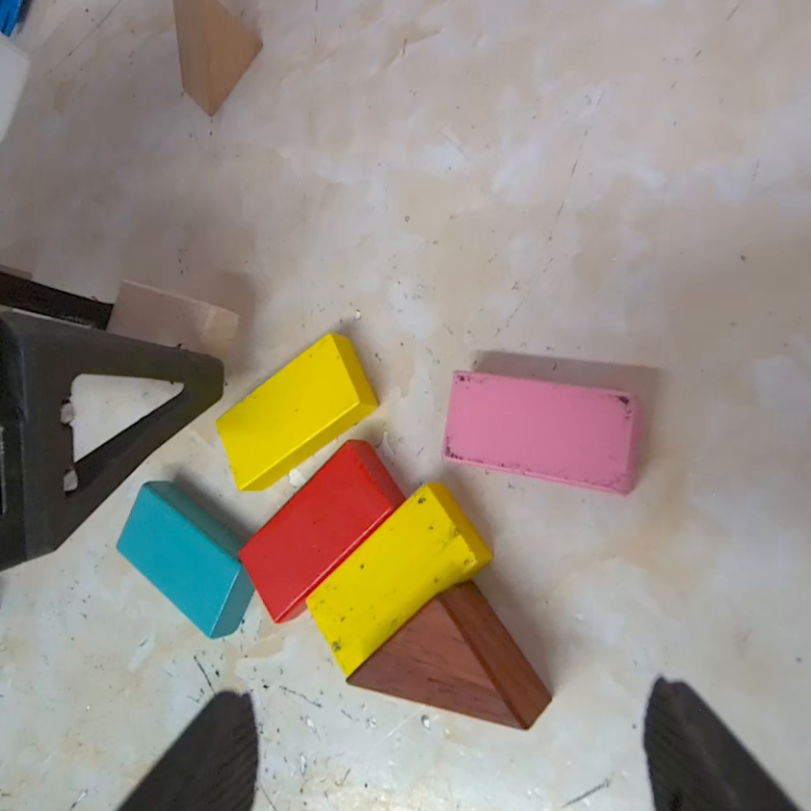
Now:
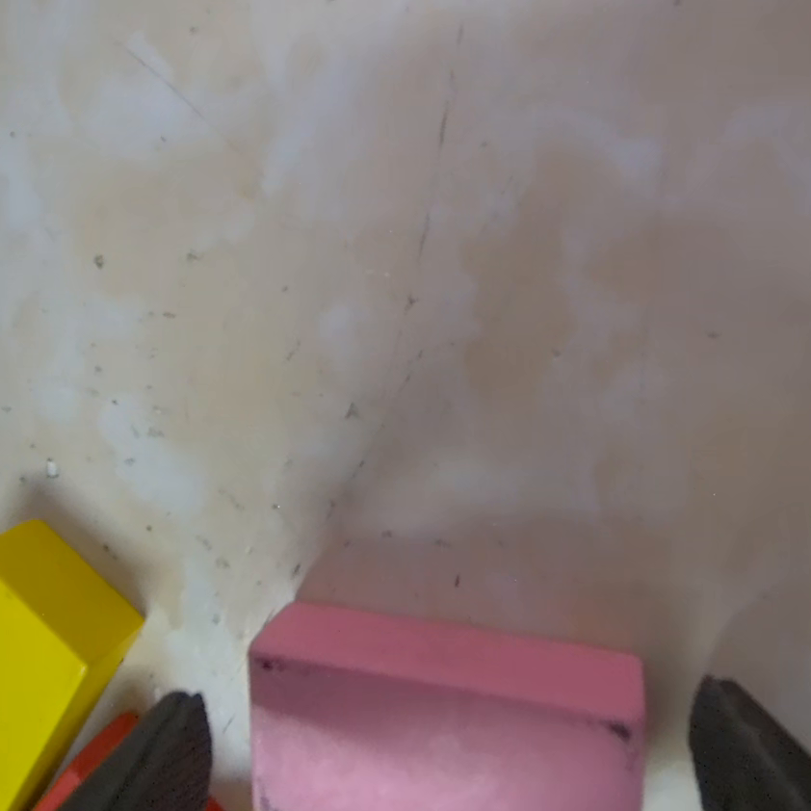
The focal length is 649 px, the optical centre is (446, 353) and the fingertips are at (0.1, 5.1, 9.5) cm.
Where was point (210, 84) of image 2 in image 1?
[475, 147]
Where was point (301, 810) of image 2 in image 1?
[466, 449]
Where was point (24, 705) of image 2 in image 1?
[319, 406]
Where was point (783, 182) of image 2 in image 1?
[715, 190]
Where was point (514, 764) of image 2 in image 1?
[573, 419]
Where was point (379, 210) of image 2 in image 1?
[542, 199]
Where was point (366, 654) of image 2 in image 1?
[510, 376]
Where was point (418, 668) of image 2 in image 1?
[534, 379]
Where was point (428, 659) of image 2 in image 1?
[539, 378]
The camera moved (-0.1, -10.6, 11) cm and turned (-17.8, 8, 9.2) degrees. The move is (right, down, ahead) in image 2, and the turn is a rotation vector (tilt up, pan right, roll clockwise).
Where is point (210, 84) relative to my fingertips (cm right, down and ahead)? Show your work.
In image 1: (475, 147)
Lens distortion: small, but non-square pixels can throw off triangulation
Depth by eye ~ 10.9 cm
Right of the camera ~ -4.0 cm
Down from the camera ~ -4.2 cm
From the fingertips = (right, down, depth) - fingertips = (-4.0, -4.2, 10.9) - (0.1, 5.1, 9.5) = (-4.1, -9.3, 1.4) cm
Would closing now pinch that exact spot? no
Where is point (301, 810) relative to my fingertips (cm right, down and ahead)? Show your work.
In image 1: (466, 449)
Lens distortion: small
Without the rotation = (466, 449) rotated by (17.8, -8, -9.2) degrees = (374, 249)
Parallax in y = 249 - 810 = -561 px
Pixels from centre = 249 - 353 = -104 px
Depth = (focal length * move down - pixels from centre * move ahead) / parallax = (649 * (-10.6) - (-104) * 11) / (-561) = (-6879.4 - (-1144)) / (-561) = -5735.4 / (-561) = 10.2 cm
Right of the camera ~ -2.3 cm
Down from the camera ~ 6.7 cm
From the fingertips = (right, down, depth) - fingertips = (-2.3, 6.7, 10.2) - (0.1, 5.1, 9.5) = (-2.4, 1.6, 0.7) cm
Would closing now pinch that exact spot? maybe
